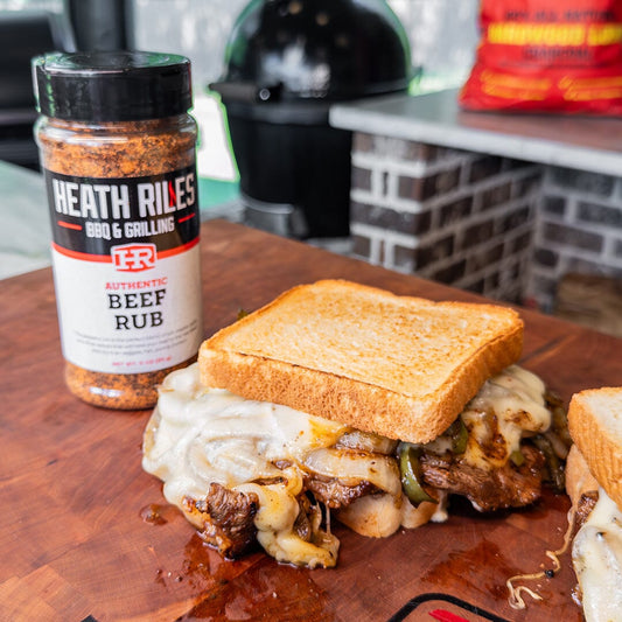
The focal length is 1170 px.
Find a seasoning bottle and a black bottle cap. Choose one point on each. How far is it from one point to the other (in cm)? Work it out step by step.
Seasoning bottle: pixel (120, 219), depth ≈ 47.3 cm
Black bottle cap: pixel (112, 85), depth ≈ 45.1 cm
Difference across the image ≈ 5.0 cm
Depth difference = 47.3 - 45.1 = 2.2 cm
Distance = √(difference across the image² + depth difference²) = √(5.0² + 2.2²) = 5.5 cm
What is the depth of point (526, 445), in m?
0.48
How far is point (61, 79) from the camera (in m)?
0.45
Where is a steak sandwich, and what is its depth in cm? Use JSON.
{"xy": [350, 420], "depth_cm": 44.7}
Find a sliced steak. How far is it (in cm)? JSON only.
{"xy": [487, 481], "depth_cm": 44.8}
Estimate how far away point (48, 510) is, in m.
0.45
